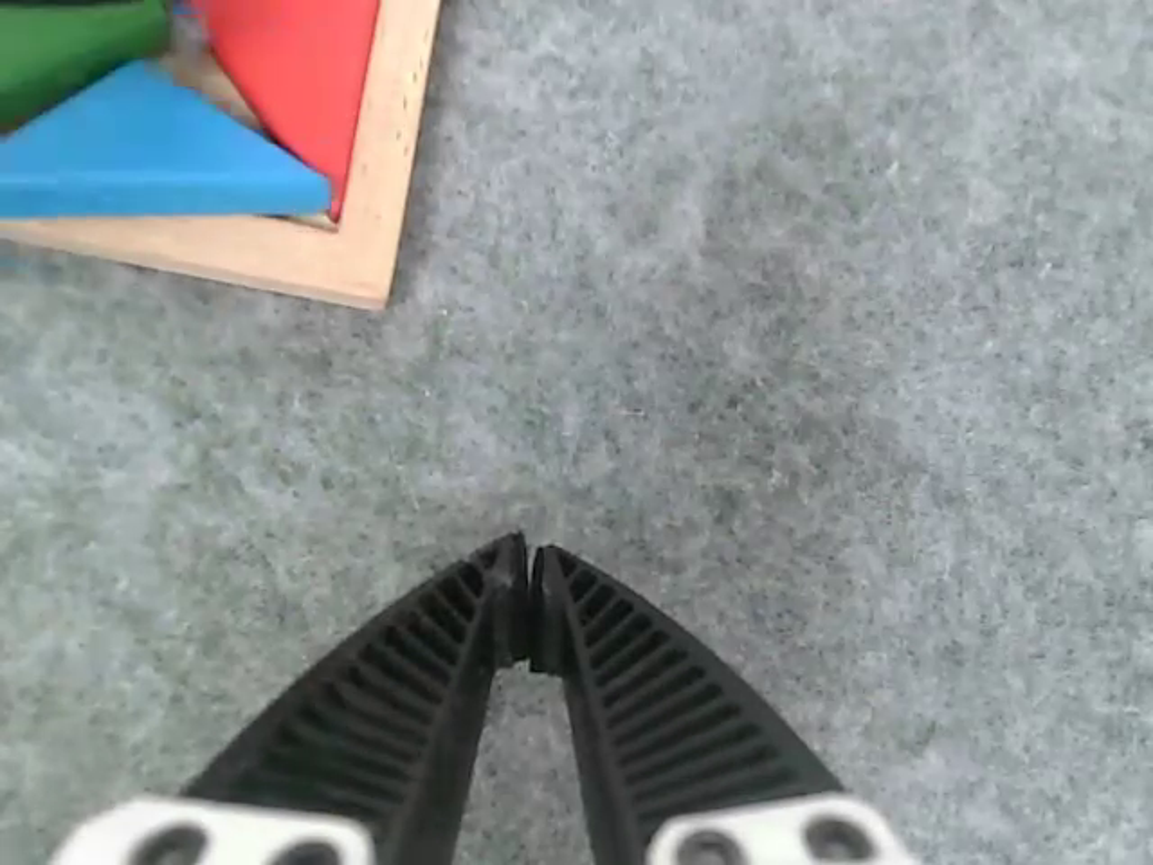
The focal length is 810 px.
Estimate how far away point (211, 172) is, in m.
0.12
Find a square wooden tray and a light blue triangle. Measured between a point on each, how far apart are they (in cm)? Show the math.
Square wooden tray: pixel (346, 262), depth ≈ 12.8 cm
Light blue triangle: pixel (137, 145), depth ≈ 11.7 cm
Offset across the image ≈ 3.0 cm
Depth offset = 12.8 − 11.7 = 1.1 cm
Distance = √(offset across the image² + depth offset²) = √(3.0² + 1.1²) = 3.2 cm
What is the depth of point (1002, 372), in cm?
17.1
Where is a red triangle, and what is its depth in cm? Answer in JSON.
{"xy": [294, 54], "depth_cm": 12.7}
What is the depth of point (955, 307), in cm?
16.9
